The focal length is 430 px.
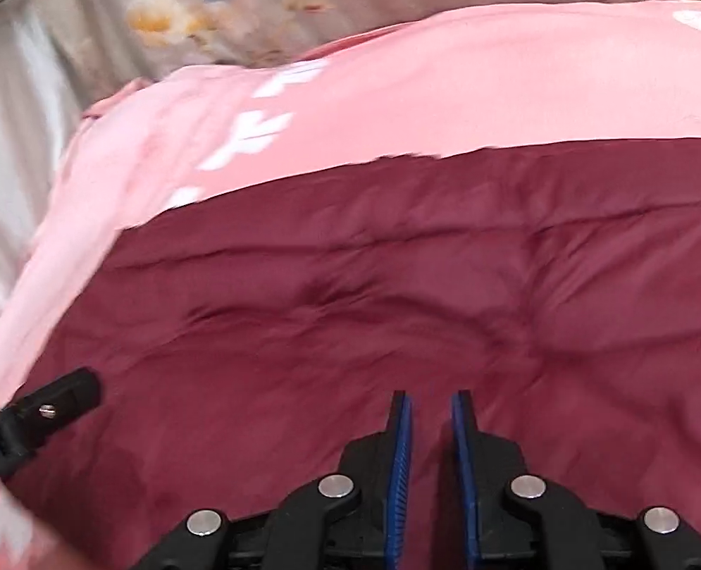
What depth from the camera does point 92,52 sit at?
0.598 meters

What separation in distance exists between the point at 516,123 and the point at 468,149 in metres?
0.049

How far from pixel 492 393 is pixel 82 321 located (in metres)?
0.270

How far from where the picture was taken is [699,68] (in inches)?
10.58

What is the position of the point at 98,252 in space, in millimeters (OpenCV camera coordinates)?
(-298, -37, 445)

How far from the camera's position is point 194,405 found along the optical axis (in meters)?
0.174

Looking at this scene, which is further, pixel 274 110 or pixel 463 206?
pixel 274 110

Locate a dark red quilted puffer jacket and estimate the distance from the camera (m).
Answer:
(501,312), 0.156 m

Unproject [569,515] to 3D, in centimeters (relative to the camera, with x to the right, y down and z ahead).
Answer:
(3.6, 4.0, 5.9)

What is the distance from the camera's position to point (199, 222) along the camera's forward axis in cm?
27.4

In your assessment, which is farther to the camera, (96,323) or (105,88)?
(105,88)

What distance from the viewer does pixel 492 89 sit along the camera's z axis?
361 mm

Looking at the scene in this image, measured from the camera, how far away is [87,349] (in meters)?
0.241

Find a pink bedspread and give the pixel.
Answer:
[501,79]

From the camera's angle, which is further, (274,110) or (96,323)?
(274,110)

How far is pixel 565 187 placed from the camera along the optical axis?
0.176 m

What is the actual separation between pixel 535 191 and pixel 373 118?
0.265 metres

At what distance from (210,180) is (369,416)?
0.378m

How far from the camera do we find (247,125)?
0.510 m
